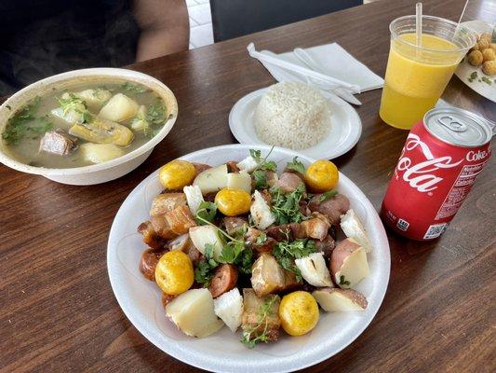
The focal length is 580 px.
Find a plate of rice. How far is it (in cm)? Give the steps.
Position in the image: (296, 120)
Endpoints: (231, 111), (361, 129)
Size in the image = √((361 − 231)² + (129 − 111)²) = 131 px
True size ≈ 15.1 cm
Depth = focal length × true size / size in the image = 580 × 15.1 / 131 = 66.9 cm
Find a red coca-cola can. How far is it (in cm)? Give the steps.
Position in the image: (435, 172)
Endpoints: (401, 234), (469, 112)
Size in the image = √((469 − 401)² + (234 − 112)²) = 140 px
True size ≈ 12.2 cm
Depth = focal length × true size / size in the image = 580 × 12.2 / 140 = 50.5 cm
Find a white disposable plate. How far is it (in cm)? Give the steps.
Position in the image: (321, 150)
Endpoints: (229, 117), (361, 132)
Size in the image = √((361 − 229)² + (132 − 117)²) = 133 px
True size ≈ 15.4 cm
Depth = focal length × true size / size in the image = 580 × 15.4 / 133 = 67.2 cm
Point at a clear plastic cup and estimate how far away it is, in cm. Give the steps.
Position in the image: (421, 67)
Endpoints: (390, 124), (446, 20)
Size in the image = √((446 − 390)² + (124 − 20)²) = 118 px
True size ≈ 13.5 cm
Depth = focal length × true size / size in the image = 580 × 13.5 / 118 = 66.4 cm
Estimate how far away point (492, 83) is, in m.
0.703
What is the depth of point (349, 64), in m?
0.787
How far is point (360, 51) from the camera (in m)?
0.824
